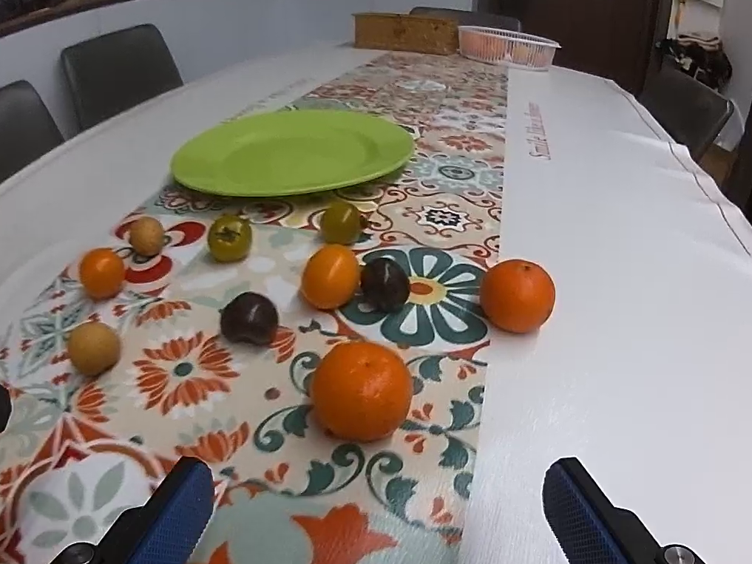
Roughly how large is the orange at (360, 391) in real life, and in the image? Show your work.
Actual size ~ 3.9 cm
Edge pixels: (349, 441), (373, 342)
Apparent size = sqrt((373 - 349)**2 + (441 - 342)**2) = 102 px
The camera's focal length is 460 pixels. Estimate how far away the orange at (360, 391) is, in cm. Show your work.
Depth = focal length * actual size / apparent size = 460 * 3.9 / 102 = 17.6 cm
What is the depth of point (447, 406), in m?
0.198
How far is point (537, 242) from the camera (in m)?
0.305
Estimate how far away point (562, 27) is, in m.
1.861
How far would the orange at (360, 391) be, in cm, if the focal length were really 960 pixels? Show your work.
Depth = focal length * actual size / apparent size = 960 * 3.9 / 102 = 36.7 cm
